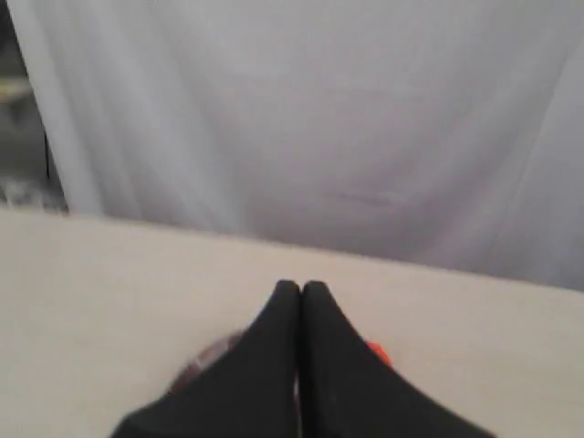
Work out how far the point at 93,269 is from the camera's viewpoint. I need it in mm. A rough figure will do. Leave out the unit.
753

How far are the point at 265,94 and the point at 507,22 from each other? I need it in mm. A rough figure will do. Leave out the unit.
480

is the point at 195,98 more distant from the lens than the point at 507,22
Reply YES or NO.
YES.

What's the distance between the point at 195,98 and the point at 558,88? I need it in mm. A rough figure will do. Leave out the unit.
729

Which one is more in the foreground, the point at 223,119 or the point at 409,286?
point at 409,286

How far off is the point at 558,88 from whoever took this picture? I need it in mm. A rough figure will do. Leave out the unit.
825

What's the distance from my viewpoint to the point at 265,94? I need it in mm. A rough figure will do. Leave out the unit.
981

